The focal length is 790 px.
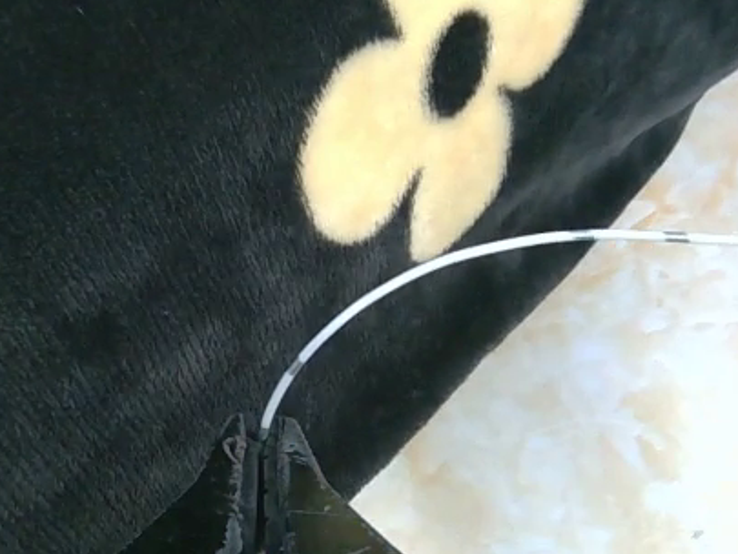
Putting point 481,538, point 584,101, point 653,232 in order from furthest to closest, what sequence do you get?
point 653,232 → point 481,538 → point 584,101

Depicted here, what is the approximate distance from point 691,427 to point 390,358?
0.19 metres

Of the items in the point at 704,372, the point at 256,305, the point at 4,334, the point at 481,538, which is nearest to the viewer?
the point at 4,334

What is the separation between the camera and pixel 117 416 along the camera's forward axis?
6.30 inches

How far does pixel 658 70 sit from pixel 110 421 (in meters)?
0.21

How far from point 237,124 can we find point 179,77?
1.5cm

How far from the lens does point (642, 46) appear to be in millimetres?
261

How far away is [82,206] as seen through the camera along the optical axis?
0.15 meters

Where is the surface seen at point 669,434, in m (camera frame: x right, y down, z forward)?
(0.131, 0.070, 0.362)

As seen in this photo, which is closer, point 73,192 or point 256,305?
point 73,192

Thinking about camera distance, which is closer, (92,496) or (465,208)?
(92,496)

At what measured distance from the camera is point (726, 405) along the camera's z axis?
0.37 m

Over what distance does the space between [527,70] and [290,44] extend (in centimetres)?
7.9

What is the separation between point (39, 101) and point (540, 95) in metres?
0.14

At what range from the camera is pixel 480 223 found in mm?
248

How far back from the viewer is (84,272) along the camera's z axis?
14.8 centimetres

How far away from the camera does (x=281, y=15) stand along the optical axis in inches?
6.51

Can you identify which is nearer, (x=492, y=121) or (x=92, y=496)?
(x=92, y=496)

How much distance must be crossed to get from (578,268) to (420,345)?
16.8 cm

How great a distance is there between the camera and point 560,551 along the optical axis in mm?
340

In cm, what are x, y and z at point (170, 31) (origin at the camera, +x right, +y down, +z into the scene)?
(-3.9, -4.8, 15.3)

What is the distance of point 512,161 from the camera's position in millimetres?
239

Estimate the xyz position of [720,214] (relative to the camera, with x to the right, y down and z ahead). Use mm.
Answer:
(168, -29, 408)
